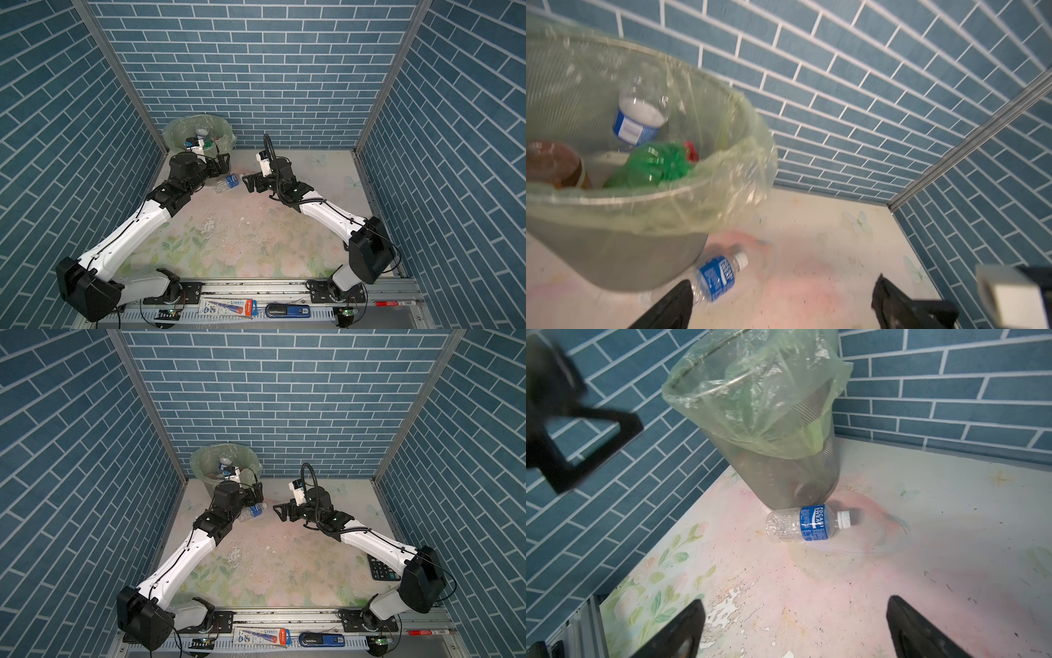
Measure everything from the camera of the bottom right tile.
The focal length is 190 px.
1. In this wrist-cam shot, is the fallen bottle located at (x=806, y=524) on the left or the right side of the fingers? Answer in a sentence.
The lateral correction needed for the fallen bottle located at (x=806, y=524) is to the right.
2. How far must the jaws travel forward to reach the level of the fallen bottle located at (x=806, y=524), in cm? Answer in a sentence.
Measured along the approach axis, the fingertips are short of the fallen bottle located at (x=806, y=524) by 22.0 cm.
